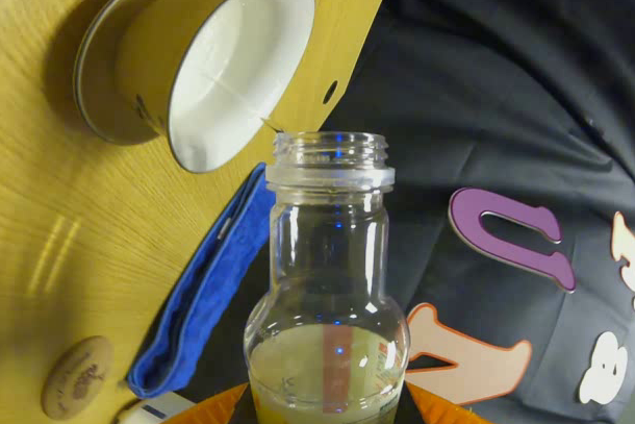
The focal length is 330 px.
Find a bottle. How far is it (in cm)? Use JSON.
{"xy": [328, 332], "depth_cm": 9.0}
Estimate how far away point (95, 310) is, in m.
0.192
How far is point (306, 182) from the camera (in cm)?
8.3
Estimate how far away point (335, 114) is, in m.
0.685
